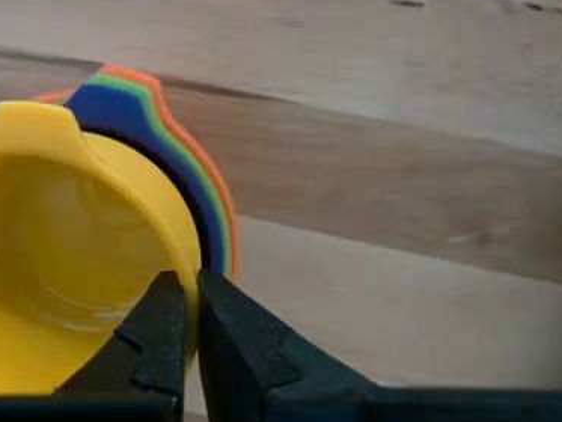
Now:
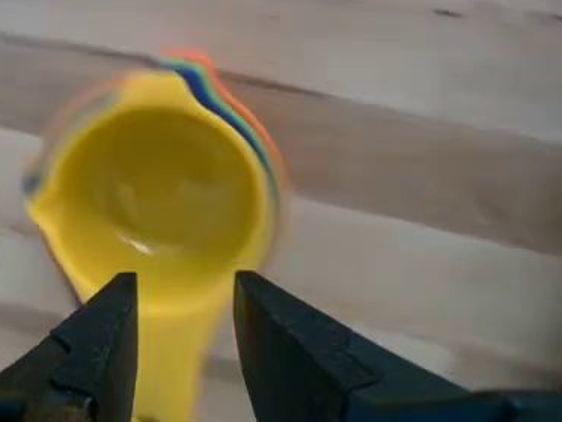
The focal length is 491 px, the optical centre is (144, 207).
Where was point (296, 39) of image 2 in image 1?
[235, 36]
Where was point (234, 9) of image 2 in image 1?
[163, 3]
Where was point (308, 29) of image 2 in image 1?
[248, 23]
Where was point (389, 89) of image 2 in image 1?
[345, 91]
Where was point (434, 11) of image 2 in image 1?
[391, 0]
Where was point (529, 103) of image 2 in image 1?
[505, 104]
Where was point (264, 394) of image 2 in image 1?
on the gripper
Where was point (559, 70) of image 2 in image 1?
[537, 65]
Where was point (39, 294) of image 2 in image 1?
out of view
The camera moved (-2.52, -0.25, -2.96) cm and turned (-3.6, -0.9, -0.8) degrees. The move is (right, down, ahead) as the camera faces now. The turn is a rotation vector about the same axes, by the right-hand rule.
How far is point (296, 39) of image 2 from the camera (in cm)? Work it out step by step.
In image 1: (235, 36)
Lens distortion: small
With the camera's turn undone = (235, 36) rotated by (3.6, 0.9, 0.8) degrees = (248, 1)
Shift in x = 248 - 296 = -48 px
Pixels from centre = 248 - 144 = 104 px
Depth = (focal length * move right - pixels from centre * move ahead) / shift = (491 * (-2.52) - 104 * (-2.96)) / (-48) = (-1237.32 - (-307.84)) / (-48) = -929.48 / (-48) = 19.4 cm
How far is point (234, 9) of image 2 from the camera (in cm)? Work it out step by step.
In image 1: (163, 3)
Lens distortion: small
With the camera's turn undone = (163, 3) rotated by (3.6, 0.9, 0.8) degrees = (175, -34)
Shift in x = 175 - 234 = -59 px
Pixels from centre = 175 - 144 = 31 px
Depth = (focal length * move right - pixels from centre * move ahead) / shift = (491 * (-2.52) - 31 * (-2.96)) / (-59) = (-1237.32 - (-91.76)) / (-59) = -1145.56 / (-59) = 19.4 cm
